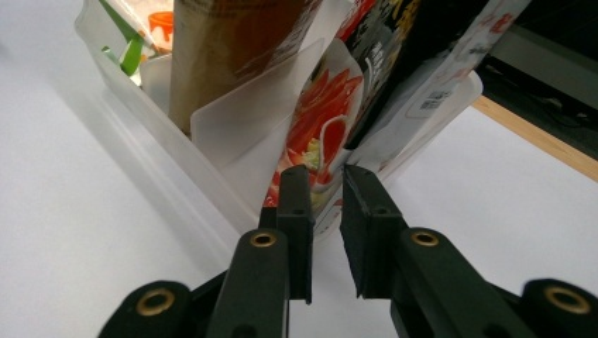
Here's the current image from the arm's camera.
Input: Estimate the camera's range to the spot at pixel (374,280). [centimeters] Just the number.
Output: 7.8
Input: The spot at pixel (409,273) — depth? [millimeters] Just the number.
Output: 64
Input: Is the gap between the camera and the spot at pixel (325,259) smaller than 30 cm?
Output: Yes
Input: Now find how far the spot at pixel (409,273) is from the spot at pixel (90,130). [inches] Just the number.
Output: 9.1
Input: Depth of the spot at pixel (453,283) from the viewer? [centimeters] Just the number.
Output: 5.5
